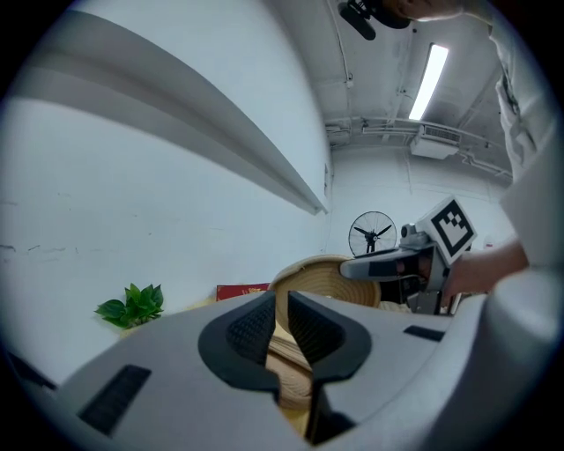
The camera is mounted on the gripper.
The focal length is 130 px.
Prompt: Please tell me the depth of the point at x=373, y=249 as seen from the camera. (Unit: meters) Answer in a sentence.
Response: Judging by eye, the point at x=373, y=249 is 1.76 m from the camera.

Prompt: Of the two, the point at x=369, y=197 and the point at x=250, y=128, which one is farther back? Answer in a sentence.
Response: Between the point at x=369, y=197 and the point at x=250, y=128, the more distant from the lens is the point at x=369, y=197.

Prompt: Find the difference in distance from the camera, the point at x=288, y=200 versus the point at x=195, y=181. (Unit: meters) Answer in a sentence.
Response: Along the viewing axis, the point at x=288, y=200 lies beyond the point at x=195, y=181 by 0.79 m.

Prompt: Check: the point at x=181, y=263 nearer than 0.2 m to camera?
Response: nope

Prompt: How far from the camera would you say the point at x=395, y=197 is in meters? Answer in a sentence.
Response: Measured from the camera, the point at x=395, y=197 is 2.26 m away.

